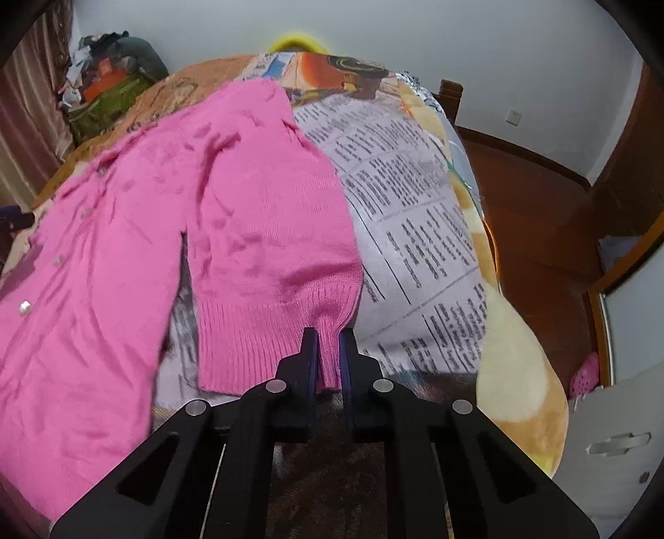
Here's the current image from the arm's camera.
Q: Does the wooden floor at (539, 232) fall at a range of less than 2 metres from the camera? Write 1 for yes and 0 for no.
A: 1
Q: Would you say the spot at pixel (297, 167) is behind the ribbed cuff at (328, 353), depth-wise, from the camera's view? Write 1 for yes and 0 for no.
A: 1
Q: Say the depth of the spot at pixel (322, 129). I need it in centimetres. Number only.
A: 20
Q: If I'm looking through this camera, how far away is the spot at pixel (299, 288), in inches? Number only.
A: 5
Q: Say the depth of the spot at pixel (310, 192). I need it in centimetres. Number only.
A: 14
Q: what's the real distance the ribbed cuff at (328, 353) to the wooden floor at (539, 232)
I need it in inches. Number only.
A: 51
